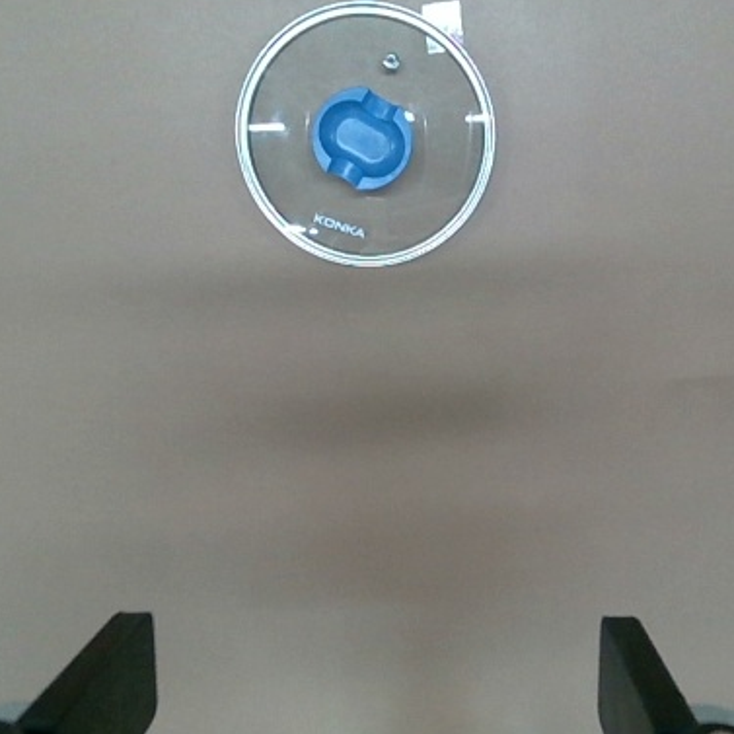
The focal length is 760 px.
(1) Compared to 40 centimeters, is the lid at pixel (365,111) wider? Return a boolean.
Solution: false
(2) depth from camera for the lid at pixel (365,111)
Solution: 45.1 centimeters
